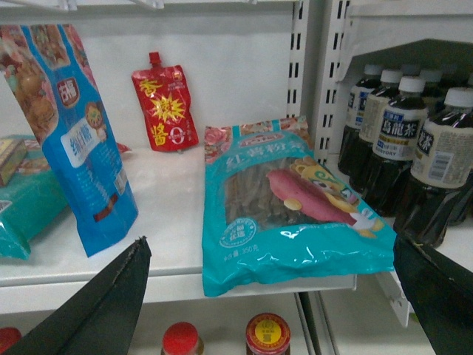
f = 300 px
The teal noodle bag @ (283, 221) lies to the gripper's right.
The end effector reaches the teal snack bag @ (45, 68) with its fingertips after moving 18.0 cm to the left, 2.8 cm up and 19.9 cm forward.
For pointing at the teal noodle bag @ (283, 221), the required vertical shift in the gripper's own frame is down.
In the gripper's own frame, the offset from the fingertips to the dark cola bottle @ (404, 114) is 20.8 cm to the right, 4.7 cm down and 30.8 cm forward.
